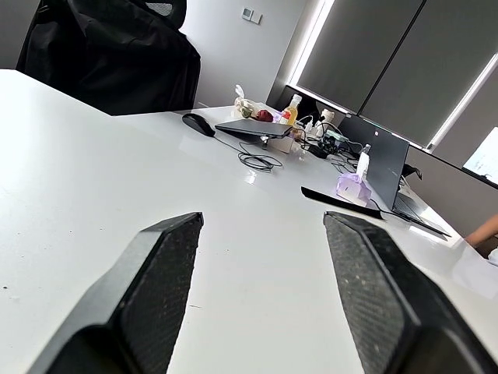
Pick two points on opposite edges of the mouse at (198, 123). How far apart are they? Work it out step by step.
True size ≈ 10.1 cm
Edges: (184, 115), (214, 132)
Apparent size = √((214 − 184)² + (132 − 115)²) = 34 px
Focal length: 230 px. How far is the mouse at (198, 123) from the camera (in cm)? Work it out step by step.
Distance = focal length × true size ÷ apparent size = 230 × 10.1 ÷ 34 = 68.3 cm
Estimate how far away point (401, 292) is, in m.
0.054
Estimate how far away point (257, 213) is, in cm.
43.7
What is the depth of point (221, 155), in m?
0.611
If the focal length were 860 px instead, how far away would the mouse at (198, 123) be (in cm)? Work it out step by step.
Distance = focal length × true size ÷ apparent size = 860 × 10.1 ÷ 34 = 255.5 cm
